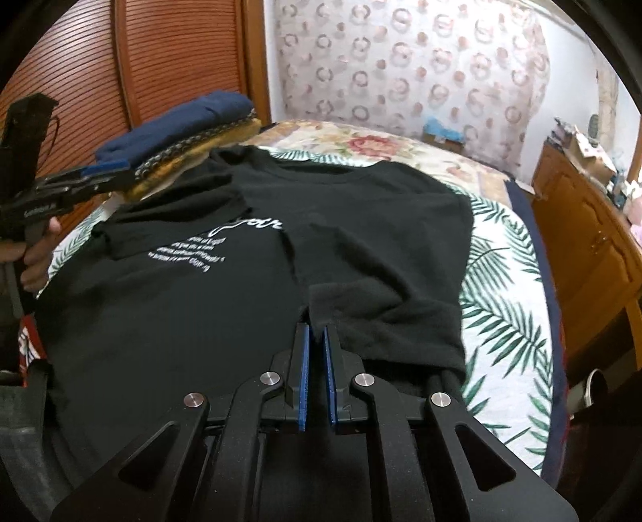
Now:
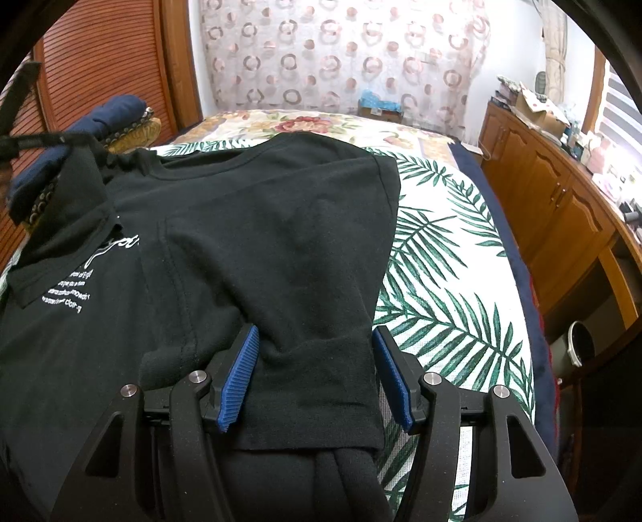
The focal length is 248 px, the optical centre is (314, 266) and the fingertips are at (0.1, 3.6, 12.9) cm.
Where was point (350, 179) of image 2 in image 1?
[441, 209]
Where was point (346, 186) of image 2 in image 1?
[438, 214]
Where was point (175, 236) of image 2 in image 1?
[318, 226]
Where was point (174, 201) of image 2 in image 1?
[298, 197]
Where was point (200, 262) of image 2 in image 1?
[345, 248]
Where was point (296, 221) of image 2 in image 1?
[407, 234]
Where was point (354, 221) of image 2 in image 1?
[445, 241]
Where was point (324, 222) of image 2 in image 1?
[427, 238]
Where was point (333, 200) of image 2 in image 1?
[431, 223]
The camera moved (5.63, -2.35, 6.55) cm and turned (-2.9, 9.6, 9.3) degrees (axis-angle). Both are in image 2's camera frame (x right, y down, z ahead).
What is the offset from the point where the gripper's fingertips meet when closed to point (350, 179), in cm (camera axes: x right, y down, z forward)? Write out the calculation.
Match in image 1: (441, 209)
Lens distortion: too large to triangulate
Estimated depth ≈ 19.2 cm
Right of the camera ≈ 3.0 cm
Down from the camera ≈ -7.1 cm
Offset = (right, down, depth) - fingertips = (3.0, -7.1, 19.2) - (0.1, 3.6, 12.9) = (2.9, -10.7, 6.3) cm
If I closed now, would that point be between the fingertips? no
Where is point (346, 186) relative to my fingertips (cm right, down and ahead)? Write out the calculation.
Match in image 1: (438, 214)
Lens distortion: too large to triangulate
Estimated depth ≈ 18.8 cm
Right of the camera ≈ 2.5 cm
Down from the camera ≈ -6.3 cm
Offset = (right, down, depth) - fingertips = (2.5, -6.3, 18.8) - (0.1, 3.6, 12.9) = (2.4, -9.9, 5.9) cm
If I closed now, would that point be between the fingertips? no
